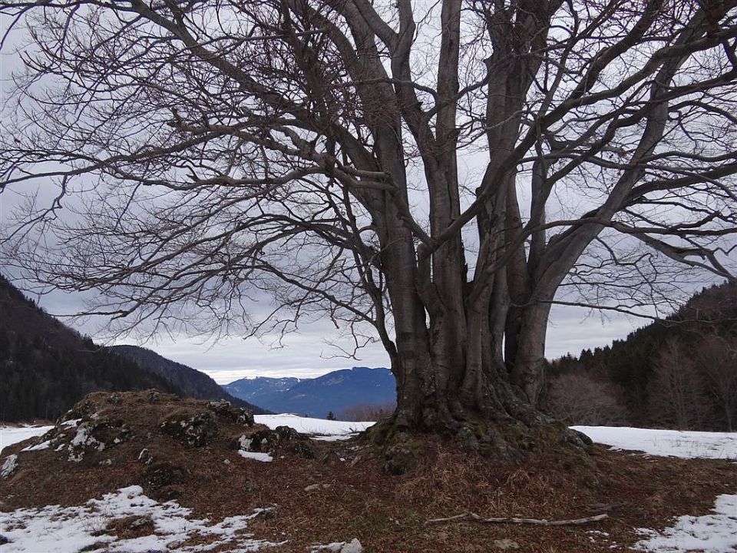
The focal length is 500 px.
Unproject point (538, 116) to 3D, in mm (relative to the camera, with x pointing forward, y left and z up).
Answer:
(4000, -1369, 1289)

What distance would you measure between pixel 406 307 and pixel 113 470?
3.90 metres

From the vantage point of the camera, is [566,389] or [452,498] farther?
[566,389]

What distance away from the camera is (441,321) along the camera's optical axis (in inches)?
255

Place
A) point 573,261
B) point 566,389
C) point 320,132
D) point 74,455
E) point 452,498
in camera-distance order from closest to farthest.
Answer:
point 320,132 < point 452,498 < point 74,455 < point 573,261 < point 566,389

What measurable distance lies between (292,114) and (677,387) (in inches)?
1432

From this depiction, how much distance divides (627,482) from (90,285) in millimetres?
6046

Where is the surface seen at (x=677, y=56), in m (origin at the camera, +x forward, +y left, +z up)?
(4.11, -2.56, 1.82)

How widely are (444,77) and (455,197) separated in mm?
1632

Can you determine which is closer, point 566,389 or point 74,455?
point 74,455

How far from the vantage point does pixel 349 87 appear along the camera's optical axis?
13.5ft

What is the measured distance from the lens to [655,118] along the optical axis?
614 centimetres

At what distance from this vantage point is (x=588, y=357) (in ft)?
151

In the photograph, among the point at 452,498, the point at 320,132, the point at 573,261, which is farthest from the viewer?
the point at 573,261

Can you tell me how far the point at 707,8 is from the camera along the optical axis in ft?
10.7

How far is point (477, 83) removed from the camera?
5398 millimetres

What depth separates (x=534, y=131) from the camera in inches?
163

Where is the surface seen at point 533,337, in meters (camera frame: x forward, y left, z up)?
(6.93, -2.30, -0.85)

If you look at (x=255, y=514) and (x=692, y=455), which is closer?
(x=255, y=514)

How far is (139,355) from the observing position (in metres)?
6.64

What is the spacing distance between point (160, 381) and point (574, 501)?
5347cm

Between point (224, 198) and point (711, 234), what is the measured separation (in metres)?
4.92

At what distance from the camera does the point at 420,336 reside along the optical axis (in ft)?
21.5
